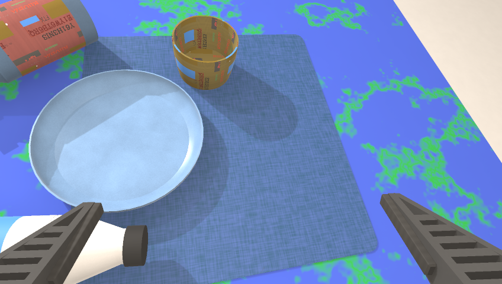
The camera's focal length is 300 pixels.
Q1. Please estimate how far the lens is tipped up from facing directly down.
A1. about 30°

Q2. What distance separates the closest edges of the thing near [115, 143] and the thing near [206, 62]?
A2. about 16 millimeters

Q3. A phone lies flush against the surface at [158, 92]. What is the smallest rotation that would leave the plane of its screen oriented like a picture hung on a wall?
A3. about 61°

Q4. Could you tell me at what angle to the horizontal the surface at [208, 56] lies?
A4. about 0°

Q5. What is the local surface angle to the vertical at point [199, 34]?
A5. about 5°

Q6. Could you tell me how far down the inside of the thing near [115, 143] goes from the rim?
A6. about 16 millimeters

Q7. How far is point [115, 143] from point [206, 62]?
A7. about 120 millimeters

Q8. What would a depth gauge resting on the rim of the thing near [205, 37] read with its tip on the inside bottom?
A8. about 44 millimeters

